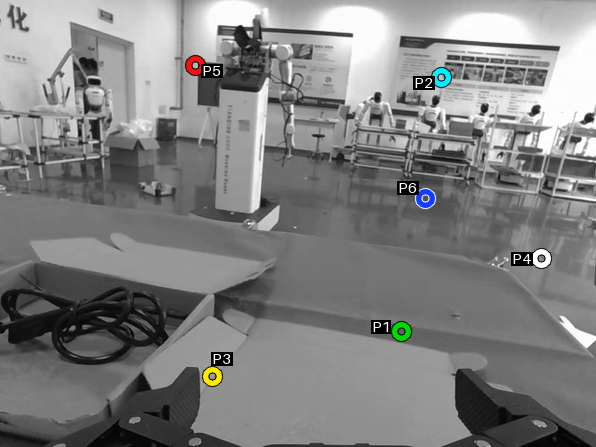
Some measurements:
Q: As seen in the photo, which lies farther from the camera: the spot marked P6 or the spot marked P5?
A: spot marked P5
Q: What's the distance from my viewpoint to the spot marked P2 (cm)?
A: 602
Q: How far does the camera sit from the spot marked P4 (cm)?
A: 311
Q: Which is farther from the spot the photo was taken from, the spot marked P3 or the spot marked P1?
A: spot marked P1
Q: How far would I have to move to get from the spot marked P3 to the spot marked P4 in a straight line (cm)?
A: 352
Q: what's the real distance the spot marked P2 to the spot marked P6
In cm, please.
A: 258
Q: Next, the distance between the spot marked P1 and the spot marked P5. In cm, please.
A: 711
